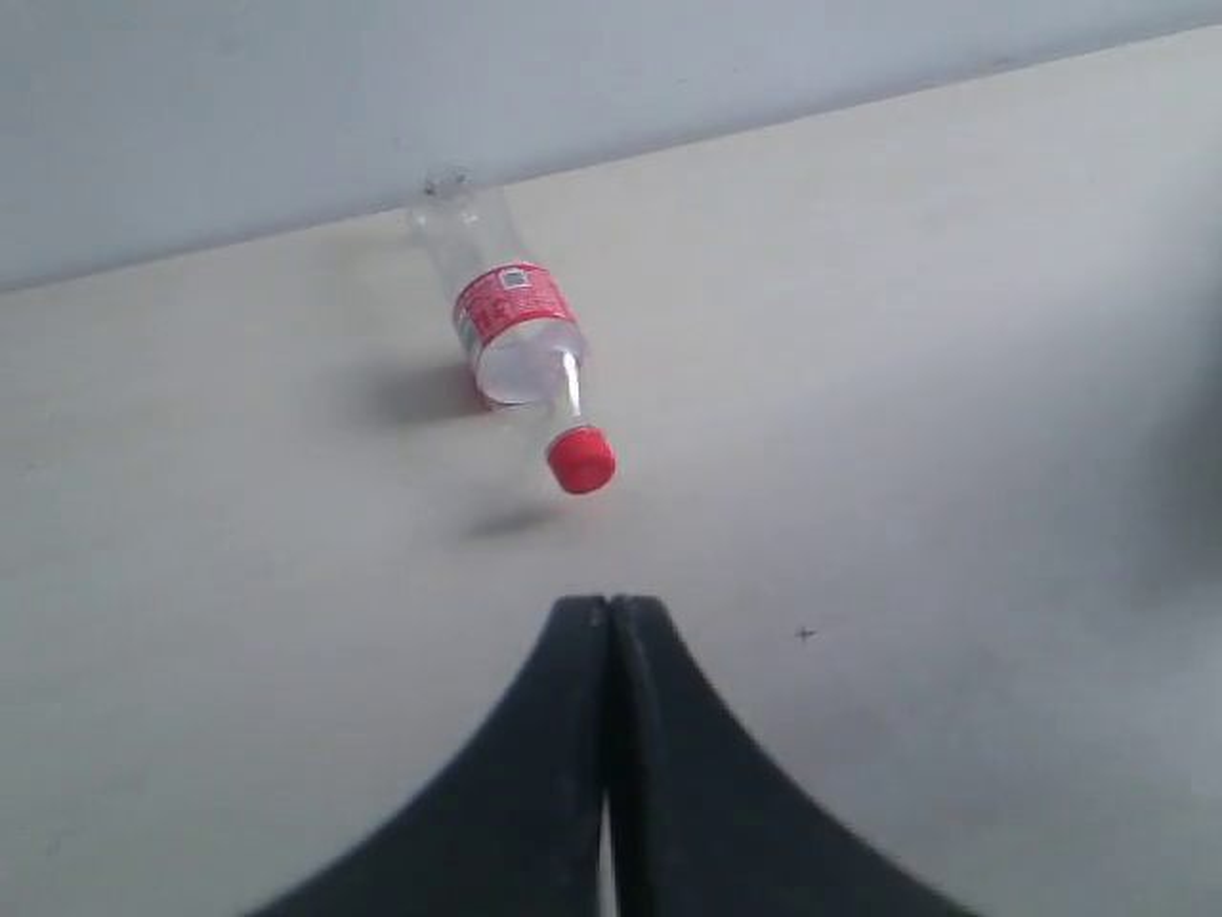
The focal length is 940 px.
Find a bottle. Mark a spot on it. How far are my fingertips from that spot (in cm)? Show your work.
Where the fingertips would meet: at (620, 666), depth: about 12.0 cm
Bottle: at (524, 342), depth: about 48.5 cm
Ahead = object depth - fingertip depth = 48.5 - 12.0 = 36.5 cm
Right of the fingertips: about -4.5 cm
Down from the fingertips: about -7.0 cm
Total distance = sqrt(ahead^2 + right^2 + down^2) = sqrt(36.5^2 + (-4.5)^2 + (-7.0)^2) = 37.4 cm
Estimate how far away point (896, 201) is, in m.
0.66
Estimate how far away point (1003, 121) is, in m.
0.73
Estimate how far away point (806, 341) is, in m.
0.56
